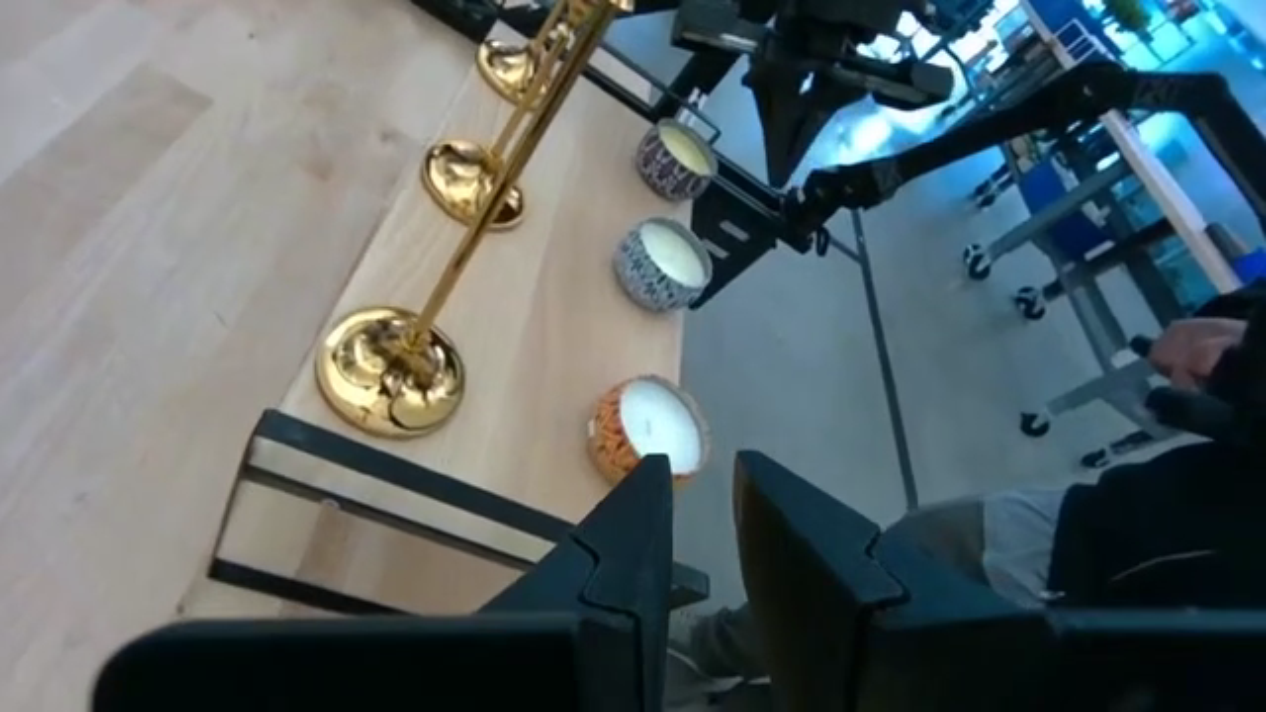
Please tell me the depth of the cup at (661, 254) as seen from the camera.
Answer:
~41.7 centimeters.
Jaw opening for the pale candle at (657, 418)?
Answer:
~5.6 centimeters.
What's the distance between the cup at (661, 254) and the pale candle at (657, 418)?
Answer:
~12.8 centimeters.
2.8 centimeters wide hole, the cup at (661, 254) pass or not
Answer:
No.
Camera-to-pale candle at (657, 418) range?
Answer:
~33.8 centimeters.
